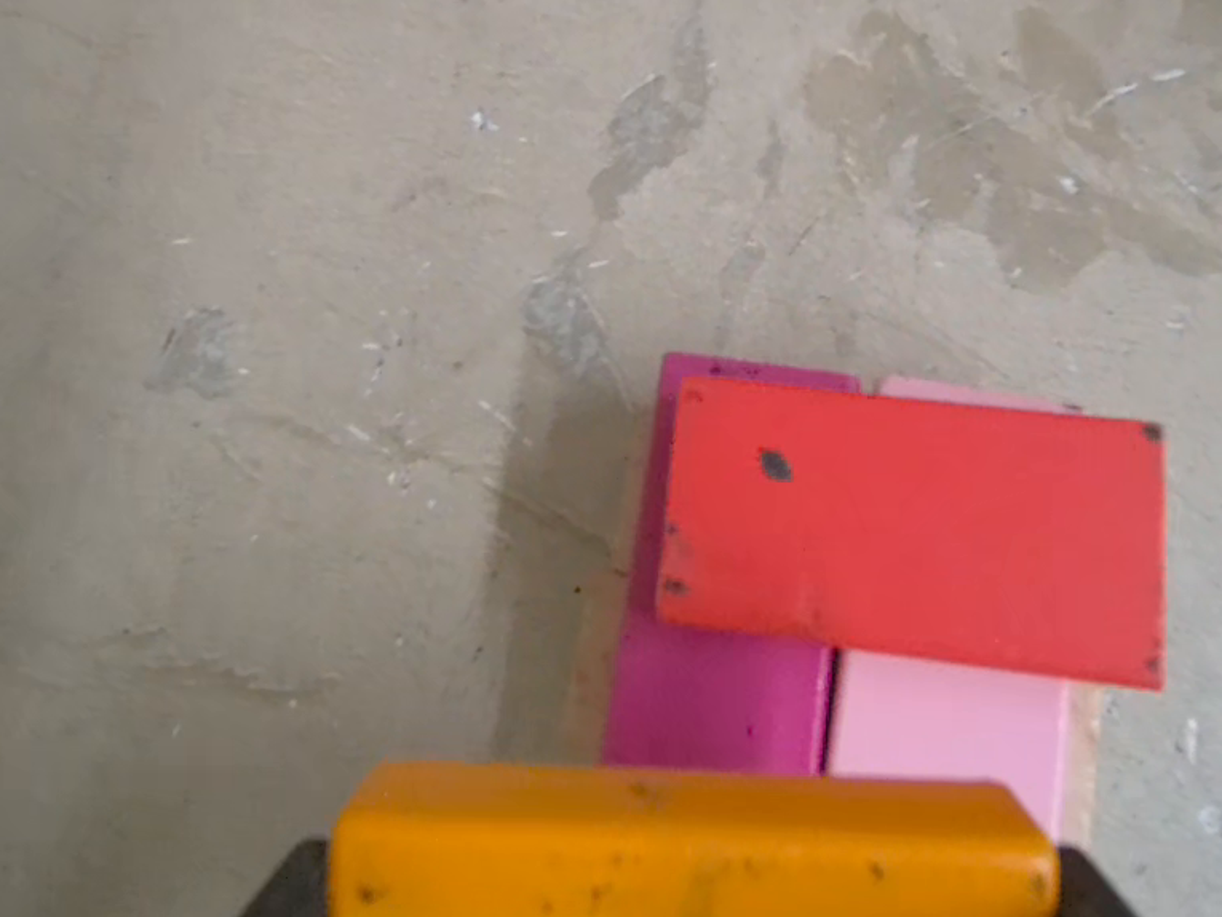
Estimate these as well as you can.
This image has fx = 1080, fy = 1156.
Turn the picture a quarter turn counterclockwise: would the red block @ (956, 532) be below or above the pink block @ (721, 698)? above
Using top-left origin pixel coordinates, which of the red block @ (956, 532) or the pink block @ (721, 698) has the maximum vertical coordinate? the pink block
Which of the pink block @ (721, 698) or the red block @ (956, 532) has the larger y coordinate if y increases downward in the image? the pink block
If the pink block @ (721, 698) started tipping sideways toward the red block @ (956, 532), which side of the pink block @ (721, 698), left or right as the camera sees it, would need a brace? right
